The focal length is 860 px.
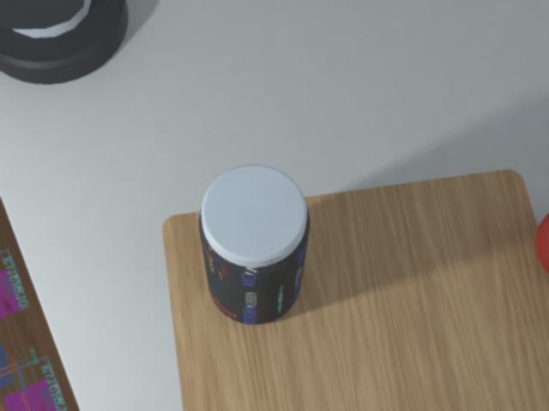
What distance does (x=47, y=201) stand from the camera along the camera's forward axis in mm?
733

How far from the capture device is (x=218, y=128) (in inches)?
30.08

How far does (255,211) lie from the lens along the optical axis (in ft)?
1.86

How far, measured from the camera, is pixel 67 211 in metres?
0.73

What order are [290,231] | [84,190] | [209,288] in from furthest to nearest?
1. [84,190]
2. [209,288]
3. [290,231]

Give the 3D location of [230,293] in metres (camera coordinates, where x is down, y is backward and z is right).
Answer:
(0.064, -0.622, -0.032)

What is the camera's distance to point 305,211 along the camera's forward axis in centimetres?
57.0

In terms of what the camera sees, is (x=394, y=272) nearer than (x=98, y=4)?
Yes

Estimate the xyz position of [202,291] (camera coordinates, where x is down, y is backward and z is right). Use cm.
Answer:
(7.1, -70.3, -5.9)

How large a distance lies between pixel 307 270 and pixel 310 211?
5.3 cm

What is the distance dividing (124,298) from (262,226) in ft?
0.62

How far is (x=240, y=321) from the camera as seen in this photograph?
2.240 feet

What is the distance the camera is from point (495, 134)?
0.77 metres

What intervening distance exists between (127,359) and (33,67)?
10.61 inches

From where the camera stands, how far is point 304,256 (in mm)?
609

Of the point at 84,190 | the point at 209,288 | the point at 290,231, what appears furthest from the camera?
the point at 84,190

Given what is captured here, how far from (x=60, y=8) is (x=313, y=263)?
0.961 feet

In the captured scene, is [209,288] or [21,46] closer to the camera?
[209,288]

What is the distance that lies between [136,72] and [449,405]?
401 mm

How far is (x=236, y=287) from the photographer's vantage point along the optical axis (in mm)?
603

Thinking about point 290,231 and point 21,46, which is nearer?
point 290,231

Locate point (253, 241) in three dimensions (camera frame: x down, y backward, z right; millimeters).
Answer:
(24, -559, -14)

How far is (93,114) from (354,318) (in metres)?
0.29
